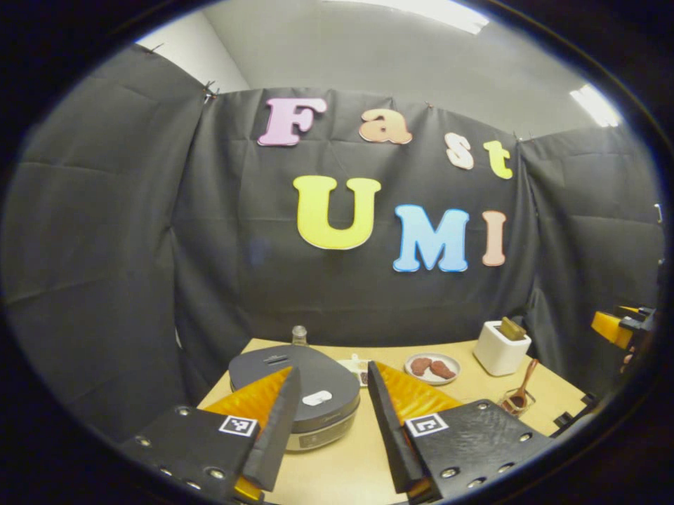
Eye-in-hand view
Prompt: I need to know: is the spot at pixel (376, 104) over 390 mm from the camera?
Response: yes

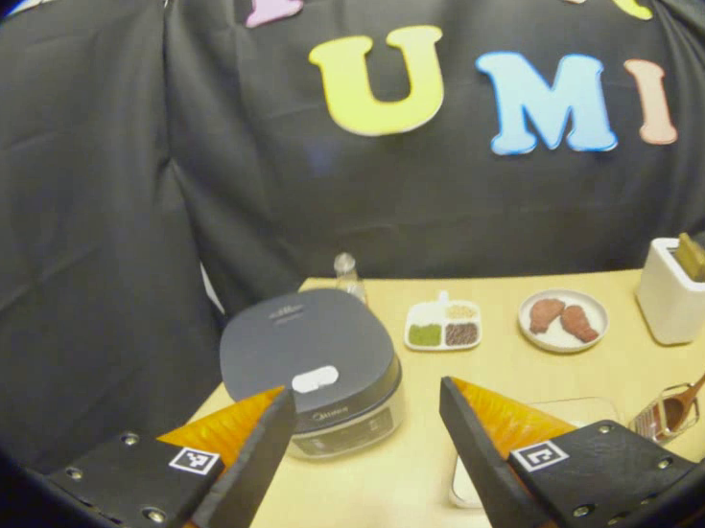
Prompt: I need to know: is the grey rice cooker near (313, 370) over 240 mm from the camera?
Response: yes

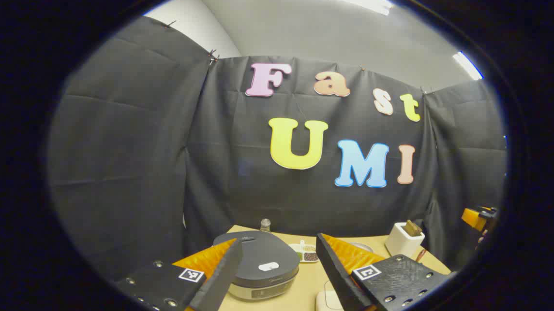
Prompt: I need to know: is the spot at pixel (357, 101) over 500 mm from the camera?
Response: yes

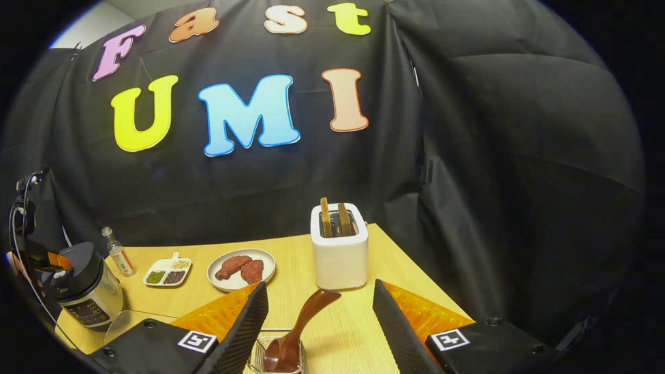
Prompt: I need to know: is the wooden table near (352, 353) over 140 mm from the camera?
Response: yes

